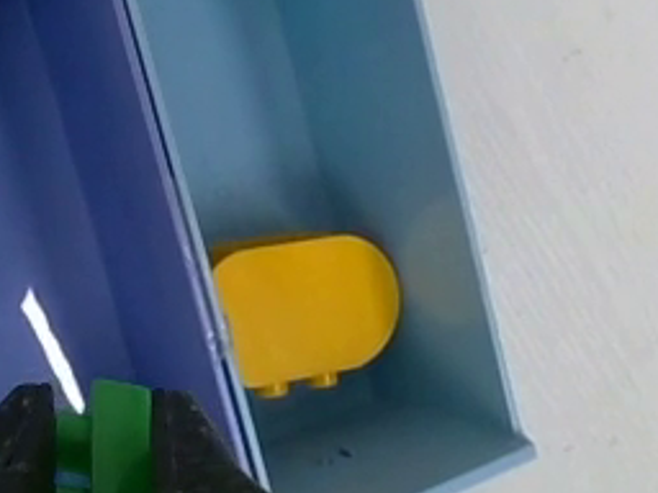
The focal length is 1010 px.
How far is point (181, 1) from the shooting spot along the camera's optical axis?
297mm

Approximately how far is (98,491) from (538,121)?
0.861 ft

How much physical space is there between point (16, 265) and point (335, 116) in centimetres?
10.2

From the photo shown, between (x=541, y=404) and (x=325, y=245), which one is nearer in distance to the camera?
(x=325, y=245)

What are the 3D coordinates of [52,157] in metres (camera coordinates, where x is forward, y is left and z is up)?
(0.279, 0.078, 0.025)

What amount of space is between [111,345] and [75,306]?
0.052 feet

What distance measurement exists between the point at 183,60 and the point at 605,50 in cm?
15.7

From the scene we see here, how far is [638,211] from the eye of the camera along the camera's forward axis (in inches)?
15.09

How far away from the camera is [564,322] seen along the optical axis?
0.368 meters

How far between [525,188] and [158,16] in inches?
5.55

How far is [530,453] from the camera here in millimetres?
268

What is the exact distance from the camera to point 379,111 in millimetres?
280

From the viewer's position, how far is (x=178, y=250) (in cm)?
22.9

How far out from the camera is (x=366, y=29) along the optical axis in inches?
10.79

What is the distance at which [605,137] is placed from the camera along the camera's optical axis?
375 mm

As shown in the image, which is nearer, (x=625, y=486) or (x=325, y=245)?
(x=325, y=245)

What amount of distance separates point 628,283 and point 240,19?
172 mm

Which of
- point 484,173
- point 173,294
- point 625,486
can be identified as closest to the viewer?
point 173,294

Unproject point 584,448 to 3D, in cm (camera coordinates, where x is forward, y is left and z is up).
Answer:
(37.4, -8.9, -7.2)

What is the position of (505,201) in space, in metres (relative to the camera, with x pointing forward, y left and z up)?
(0.356, -0.057, 0.015)

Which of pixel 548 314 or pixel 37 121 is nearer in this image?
pixel 37 121

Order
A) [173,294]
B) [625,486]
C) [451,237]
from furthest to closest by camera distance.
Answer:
[625,486] > [451,237] > [173,294]

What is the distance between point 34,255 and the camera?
0.910 ft
